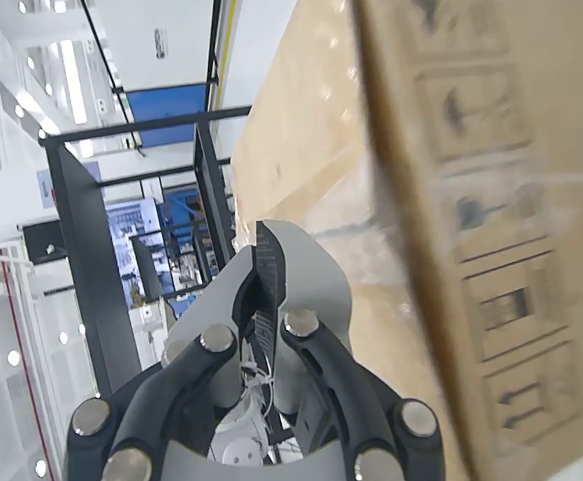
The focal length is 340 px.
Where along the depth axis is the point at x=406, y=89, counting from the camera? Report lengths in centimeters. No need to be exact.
13cm.
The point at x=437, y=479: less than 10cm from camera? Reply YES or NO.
YES.
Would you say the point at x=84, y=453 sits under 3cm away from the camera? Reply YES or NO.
NO.
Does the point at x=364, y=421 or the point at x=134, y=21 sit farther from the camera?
The point at x=134, y=21.
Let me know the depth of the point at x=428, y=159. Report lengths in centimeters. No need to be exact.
14cm.
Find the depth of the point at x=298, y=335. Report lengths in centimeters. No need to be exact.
8cm.
